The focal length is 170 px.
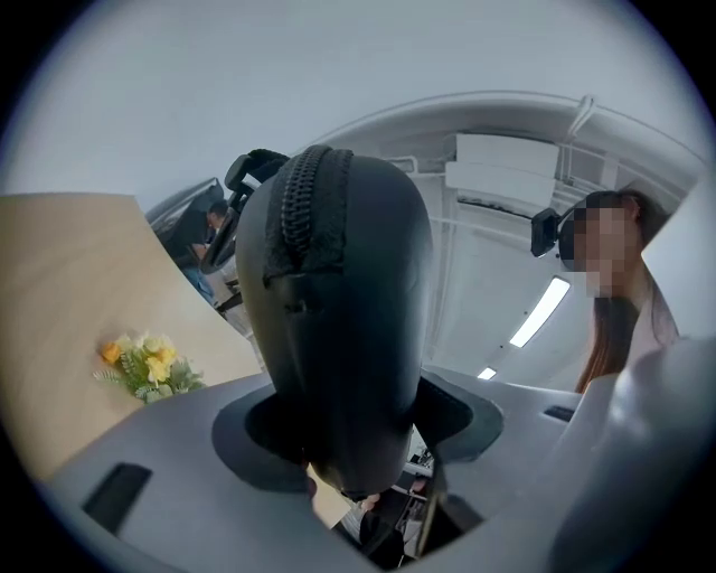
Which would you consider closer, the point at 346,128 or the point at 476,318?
the point at 346,128

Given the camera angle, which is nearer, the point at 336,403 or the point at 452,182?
the point at 336,403

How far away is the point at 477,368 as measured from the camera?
3.310 m

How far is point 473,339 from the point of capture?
304.1cm

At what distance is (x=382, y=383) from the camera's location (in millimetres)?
62

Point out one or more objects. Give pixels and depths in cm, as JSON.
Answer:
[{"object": "zipper", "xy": [308, 207], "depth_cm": 4.9}]

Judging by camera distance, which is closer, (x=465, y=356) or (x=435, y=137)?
(x=435, y=137)

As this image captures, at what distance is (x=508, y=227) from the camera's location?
4.454 ft

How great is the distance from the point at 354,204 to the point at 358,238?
0.44 inches

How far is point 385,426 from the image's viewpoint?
67 mm

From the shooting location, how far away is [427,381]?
81mm

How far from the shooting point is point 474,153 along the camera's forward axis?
1080 mm

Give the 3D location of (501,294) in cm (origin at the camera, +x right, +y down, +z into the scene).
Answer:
(223.9, 18.2, 220.8)

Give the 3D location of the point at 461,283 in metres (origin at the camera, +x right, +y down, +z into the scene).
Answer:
(1.784, 0.006, 2.705)

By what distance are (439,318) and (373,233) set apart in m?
4.007

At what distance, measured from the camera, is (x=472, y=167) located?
1.162 meters

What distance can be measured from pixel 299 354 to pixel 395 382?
41mm

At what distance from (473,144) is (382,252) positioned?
182.0 cm
